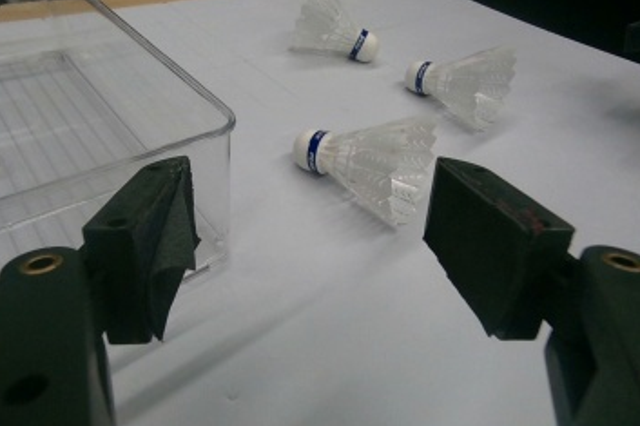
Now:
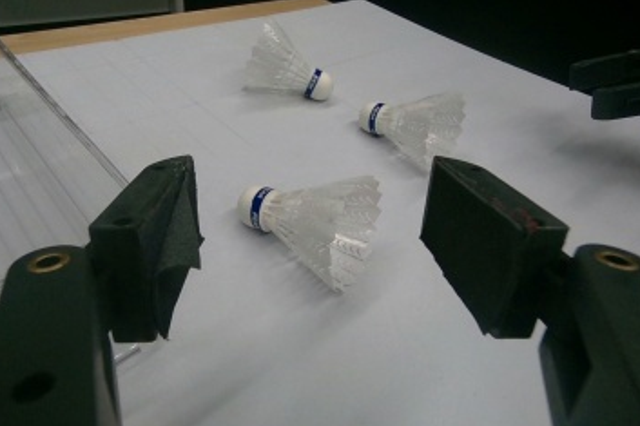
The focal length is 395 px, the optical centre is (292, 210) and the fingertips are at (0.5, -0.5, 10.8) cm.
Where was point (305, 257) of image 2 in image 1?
[360, 197]
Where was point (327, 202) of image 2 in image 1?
[380, 146]
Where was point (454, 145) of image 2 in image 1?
[501, 105]
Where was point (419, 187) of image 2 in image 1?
[465, 145]
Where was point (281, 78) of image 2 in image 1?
[328, 39]
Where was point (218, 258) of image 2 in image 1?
[276, 195]
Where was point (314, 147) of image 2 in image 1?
[362, 104]
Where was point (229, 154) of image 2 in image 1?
[279, 107]
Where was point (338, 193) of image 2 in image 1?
[392, 137]
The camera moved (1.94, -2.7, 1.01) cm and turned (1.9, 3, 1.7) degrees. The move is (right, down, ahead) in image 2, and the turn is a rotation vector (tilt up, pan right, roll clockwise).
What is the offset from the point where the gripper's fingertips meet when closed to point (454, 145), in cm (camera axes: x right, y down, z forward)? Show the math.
Match in image 1: (501, 105)
Lens distortion: small
Corrected for the turn = (501, 105) rotated by (-1.9, -3, -1.7) degrees = (471, 116)
Disparity in y = 116 - 145 = -29 px
Pixels from centre = 116 - 210 = -94 px
Depth = (focal length · move down - pixels from centre · move ahead) / disparity = (395 · (-2.7) - (-94) · 1.01) / (-29) = (-1066.5 - (-94.94)) / (-29) = -971.56 / (-29) = 33.5 cm
Right of the camera = (x - centre x) · depth / focal length = (454 - 292) · 33.5 / 395 = 13.7 cm
Down from the camera = (y - centre y) · depth / focal length = (145 - 210) · 33.5 / 395 = -5.5 cm
Offset = (right, down, depth) - fingertips = (13.7, -5.5, 33.5) - (0.5, -0.5, 10.8) = (13.2, -5.0, 22.7) cm
Between the fingers? no
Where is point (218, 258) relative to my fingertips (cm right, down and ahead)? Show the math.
Match in image 1: (276, 195)
Lens distortion: small
Corrected for the turn = (276, 195) rotated by (-1.9, -3, -1.7) degrees = (255, 209)
Disparity in y = 209 - 258 = -49 px
Pixels from centre = 209 - 210 = -1 px
Depth = (focal length · move down - pixels from centre · move ahead) / disparity = (395 · (-2.7) - (-1) · 1.01) / (-49) = (-1066.5 - (-1.01)) / (-49) = -1065.49 / (-49) = 21.7 cm
Right of the camera = (x - centre x) · depth / focal length = (218 - 292) · 21.7 / 395 = -4.1 cm
Down from the camera = (y - centre y) · depth / focal length = (258 - 210) · 21.7 / 395 = 2.6 cm
Offset = (right, down, depth) - fingertips = (-4.1, 2.6, 21.7) - (0.5, -0.5, 10.8) = (-4.6, 3.1, 10.9) cm
Between the fingers? no
